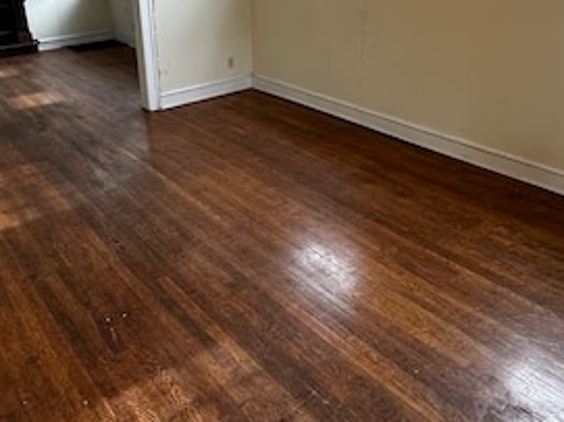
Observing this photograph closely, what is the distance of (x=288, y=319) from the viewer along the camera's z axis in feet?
7.63

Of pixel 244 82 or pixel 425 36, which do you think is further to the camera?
pixel 244 82

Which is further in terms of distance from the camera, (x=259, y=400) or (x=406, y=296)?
(x=406, y=296)

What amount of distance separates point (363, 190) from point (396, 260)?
741 millimetres

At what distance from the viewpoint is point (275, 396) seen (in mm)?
1991

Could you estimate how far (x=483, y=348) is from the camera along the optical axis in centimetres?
218

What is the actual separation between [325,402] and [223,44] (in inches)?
149

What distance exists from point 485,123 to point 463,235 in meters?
0.98

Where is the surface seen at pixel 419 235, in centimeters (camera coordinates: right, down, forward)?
(71, 10, 285)

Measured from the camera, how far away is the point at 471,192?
326cm

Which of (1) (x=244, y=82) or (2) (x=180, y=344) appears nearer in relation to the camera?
(2) (x=180, y=344)

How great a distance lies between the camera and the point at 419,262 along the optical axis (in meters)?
2.65

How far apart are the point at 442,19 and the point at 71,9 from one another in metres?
5.56

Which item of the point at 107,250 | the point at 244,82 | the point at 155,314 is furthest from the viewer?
the point at 244,82

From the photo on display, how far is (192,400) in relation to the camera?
1976 millimetres

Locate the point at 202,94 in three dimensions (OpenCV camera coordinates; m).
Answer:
(-0.77, -1.15, 4.96)

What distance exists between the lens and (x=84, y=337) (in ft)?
7.34

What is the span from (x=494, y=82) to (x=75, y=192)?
2.72 metres

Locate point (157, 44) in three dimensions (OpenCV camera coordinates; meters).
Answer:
(-1.11, -1.50, 4.47)

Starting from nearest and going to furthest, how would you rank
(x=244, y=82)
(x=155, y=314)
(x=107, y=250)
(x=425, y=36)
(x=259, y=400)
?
(x=259, y=400), (x=155, y=314), (x=107, y=250), (x=425, y=36), (x=244, y=82)

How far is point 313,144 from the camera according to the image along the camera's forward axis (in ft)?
13.0

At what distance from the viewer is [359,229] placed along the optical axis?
2.92 m

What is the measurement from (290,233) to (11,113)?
127 inches
